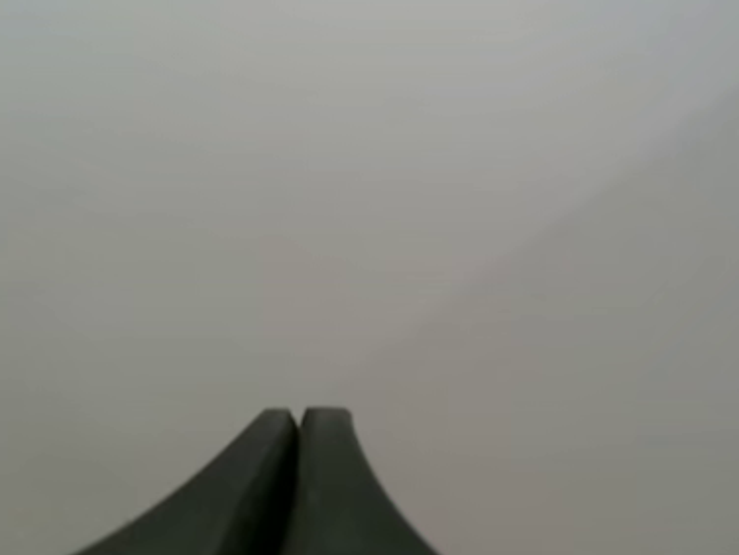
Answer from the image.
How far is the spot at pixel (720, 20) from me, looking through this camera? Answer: 38.4 centimeters
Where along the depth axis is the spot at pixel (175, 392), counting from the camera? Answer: 42.4 centimeters
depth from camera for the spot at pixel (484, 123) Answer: 39.6 centimeters
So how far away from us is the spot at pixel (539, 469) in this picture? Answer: 42.7 centimeters
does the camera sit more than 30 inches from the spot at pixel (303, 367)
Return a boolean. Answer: False
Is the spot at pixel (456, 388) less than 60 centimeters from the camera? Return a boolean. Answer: True
